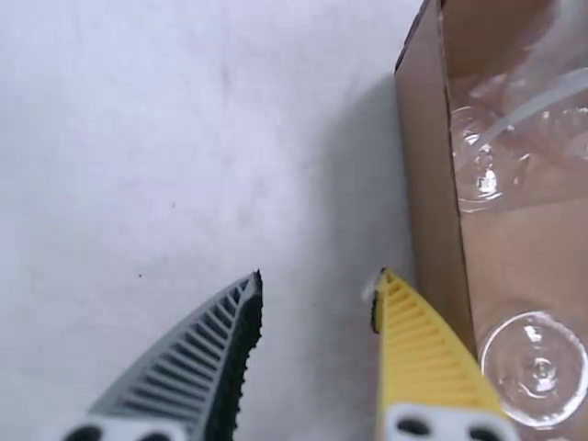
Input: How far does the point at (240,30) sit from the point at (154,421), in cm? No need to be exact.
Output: 14 centimetres
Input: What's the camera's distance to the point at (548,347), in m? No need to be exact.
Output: 0.15 metres
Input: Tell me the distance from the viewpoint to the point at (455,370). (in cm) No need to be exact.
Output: 9 centimetres
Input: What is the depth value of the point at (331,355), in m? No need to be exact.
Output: 0.16 metres
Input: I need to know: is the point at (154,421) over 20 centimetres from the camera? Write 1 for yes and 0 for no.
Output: 0
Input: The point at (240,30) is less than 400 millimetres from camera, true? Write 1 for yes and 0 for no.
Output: 1
